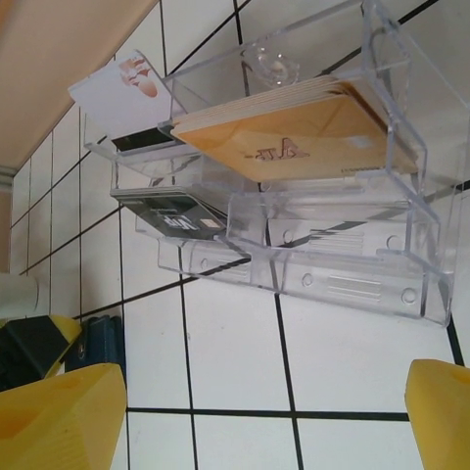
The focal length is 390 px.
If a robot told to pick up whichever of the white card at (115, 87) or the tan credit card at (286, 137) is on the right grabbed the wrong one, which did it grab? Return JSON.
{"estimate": "the white card"}
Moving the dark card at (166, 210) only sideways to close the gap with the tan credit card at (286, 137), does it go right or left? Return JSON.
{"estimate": "right"}
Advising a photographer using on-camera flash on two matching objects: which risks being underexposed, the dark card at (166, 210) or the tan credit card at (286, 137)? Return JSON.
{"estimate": "the dark card"}
